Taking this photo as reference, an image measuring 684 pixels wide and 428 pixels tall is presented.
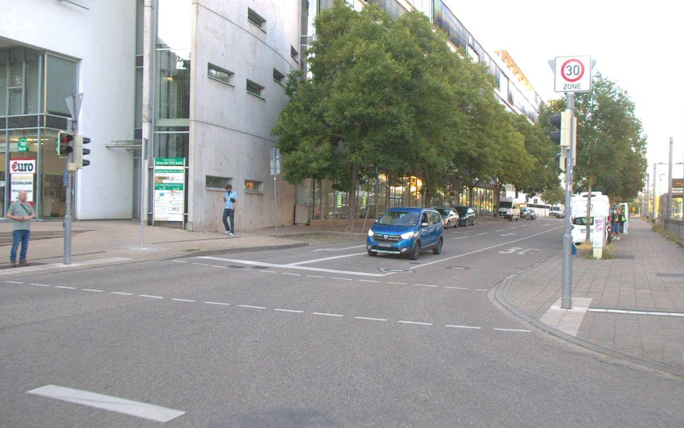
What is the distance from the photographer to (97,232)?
21427 mm

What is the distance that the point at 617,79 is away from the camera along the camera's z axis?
25.4 m

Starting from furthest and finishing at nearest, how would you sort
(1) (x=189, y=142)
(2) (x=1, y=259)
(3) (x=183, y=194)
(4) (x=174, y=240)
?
(1) (x=189, y=142) > (3) (x=183, y=194) > (4) (x=174, y=240) > (2) (x=1, y=259)

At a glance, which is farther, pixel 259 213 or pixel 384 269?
pixel 259 213

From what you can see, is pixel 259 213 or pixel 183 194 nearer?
pixel 183 194

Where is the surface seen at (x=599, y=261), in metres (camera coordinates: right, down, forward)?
(8.99, 1.56, 21.46)

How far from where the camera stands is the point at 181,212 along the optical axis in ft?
79.5

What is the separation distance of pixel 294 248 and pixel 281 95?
36.1 feet

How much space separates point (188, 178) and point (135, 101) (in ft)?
19.1

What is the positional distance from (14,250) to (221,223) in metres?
9.42

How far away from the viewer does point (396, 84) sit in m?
26.2

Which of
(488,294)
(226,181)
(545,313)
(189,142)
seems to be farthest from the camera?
(189,142)

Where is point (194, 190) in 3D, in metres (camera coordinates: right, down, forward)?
(-5.76, -0.86, 23.97)

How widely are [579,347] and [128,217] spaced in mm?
23906

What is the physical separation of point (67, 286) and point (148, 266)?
11.8ft

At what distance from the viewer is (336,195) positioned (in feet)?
127

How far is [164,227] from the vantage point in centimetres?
2444

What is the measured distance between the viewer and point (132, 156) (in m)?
27.9

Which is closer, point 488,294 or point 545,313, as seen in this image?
point 545,313

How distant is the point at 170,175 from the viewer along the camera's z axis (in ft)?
79.9

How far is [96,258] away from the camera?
665 inches

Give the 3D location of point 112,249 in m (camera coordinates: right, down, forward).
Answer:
(-6.95, 1.04, 18.60)

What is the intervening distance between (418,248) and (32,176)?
1502 cm
